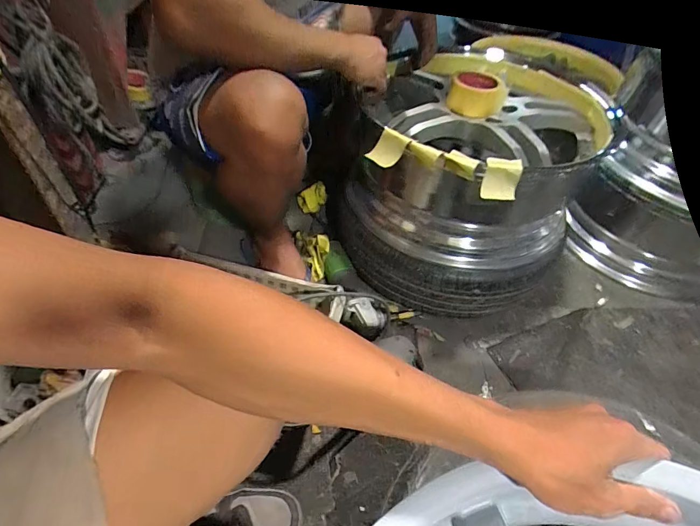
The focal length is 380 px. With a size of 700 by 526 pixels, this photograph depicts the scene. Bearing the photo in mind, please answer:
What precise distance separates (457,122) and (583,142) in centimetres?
27.9

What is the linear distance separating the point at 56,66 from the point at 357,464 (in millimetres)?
987

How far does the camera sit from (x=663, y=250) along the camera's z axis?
908mm

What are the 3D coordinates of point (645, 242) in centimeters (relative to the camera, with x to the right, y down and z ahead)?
(71.4, -4.9, 92.5)

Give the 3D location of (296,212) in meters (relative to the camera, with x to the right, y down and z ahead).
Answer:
(-0.156, -0.148, 1.112)

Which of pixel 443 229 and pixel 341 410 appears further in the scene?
pixel 443 229

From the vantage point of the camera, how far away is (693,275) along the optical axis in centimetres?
88.4

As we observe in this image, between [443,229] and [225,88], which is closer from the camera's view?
[225,88]

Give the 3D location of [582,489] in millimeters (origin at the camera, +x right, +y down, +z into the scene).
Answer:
(149, 145, 245)

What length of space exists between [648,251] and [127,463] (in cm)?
111.2

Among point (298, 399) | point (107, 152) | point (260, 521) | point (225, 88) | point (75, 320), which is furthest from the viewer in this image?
point (107, 152)

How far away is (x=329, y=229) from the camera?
0.964 meters

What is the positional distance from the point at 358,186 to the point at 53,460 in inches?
28.68

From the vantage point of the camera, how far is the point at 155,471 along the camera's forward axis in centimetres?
30.1

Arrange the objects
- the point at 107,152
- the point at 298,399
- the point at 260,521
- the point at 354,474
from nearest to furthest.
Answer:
the point at 298,399
the point at 260,521
the point at 354,474
the point at 107,152

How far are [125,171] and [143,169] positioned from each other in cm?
8.4

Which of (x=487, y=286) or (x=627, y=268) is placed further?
(x=627, y=268)

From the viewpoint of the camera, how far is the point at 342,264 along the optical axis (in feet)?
2.898

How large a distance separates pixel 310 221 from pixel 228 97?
0.556 m

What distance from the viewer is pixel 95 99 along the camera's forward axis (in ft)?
2.999

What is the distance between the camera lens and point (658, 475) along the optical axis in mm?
276

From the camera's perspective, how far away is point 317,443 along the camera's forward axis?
2.136ft

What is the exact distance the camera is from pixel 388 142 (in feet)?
2.027
